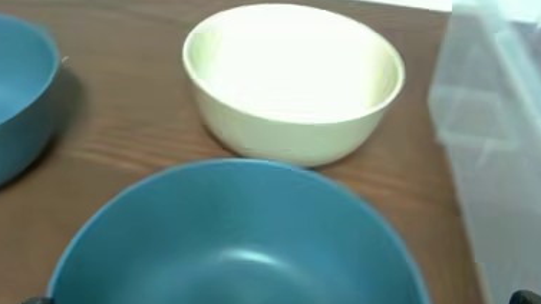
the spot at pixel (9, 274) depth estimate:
27 cm.
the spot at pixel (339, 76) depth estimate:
42 cm.
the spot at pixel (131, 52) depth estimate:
46 cm.
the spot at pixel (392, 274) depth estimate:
23 cm.
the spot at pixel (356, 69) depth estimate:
40 cm.
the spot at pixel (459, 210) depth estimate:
34 cm.
